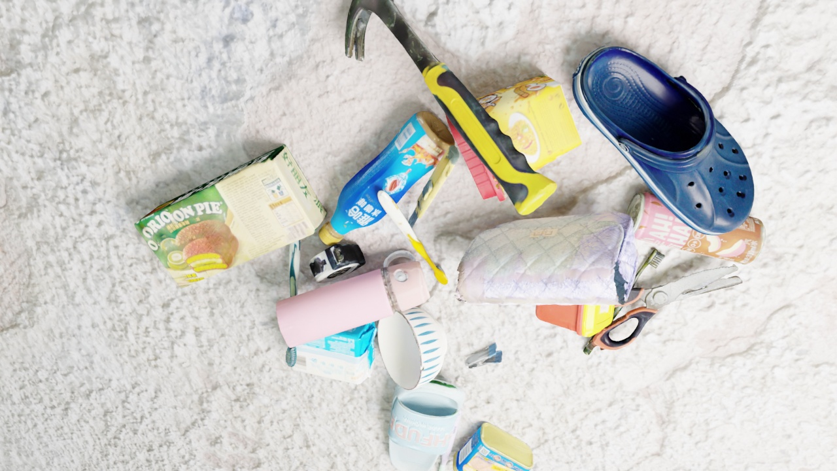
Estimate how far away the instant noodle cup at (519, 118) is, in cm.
67.7
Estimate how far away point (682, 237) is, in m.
0.688
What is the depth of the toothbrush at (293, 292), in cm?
84.0
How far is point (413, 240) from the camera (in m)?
0.766
